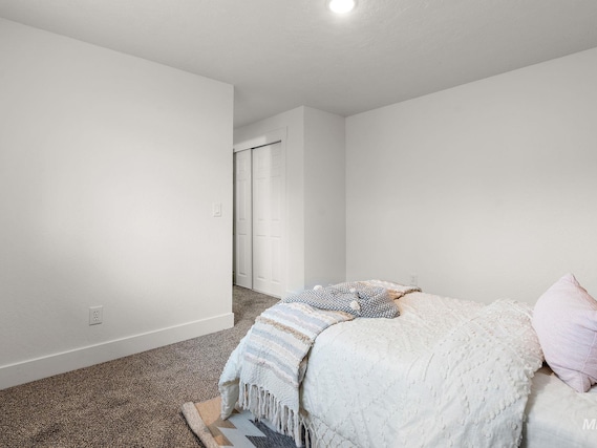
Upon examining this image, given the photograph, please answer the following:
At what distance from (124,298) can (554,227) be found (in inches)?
140

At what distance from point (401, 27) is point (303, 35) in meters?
0.67

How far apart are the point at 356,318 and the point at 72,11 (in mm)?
2482

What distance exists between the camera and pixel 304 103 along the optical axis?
383cm

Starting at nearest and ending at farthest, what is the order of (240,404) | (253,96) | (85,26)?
1. (240,404)
2. (85,26)
3. (253,96)

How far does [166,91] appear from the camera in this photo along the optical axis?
2.83 metres

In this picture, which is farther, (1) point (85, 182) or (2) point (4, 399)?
(1) point (85, 182)

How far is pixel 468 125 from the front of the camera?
3.27 metres

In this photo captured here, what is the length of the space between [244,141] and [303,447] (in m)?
4.02

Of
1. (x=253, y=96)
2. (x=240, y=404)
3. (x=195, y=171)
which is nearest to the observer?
(x=240, y=404)

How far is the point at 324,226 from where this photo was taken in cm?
415

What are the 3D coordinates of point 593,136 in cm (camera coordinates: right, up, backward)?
(230, 68, -258)

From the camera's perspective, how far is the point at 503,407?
97 cm

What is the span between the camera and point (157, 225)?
9.16 feet

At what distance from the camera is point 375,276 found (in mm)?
4040

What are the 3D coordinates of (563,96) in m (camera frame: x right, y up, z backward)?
(2.16, 1.04, -2.70)

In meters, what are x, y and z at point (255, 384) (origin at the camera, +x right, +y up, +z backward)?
(-0.21, -0.78, -1.63)

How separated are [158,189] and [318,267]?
207 cm

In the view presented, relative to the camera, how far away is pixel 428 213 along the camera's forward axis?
360 cm

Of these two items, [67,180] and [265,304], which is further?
[265,304]

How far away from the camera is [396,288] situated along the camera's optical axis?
7.28 feet

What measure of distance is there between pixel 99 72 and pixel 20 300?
5.53 feet

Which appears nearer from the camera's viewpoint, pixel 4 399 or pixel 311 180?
pixel 4 399
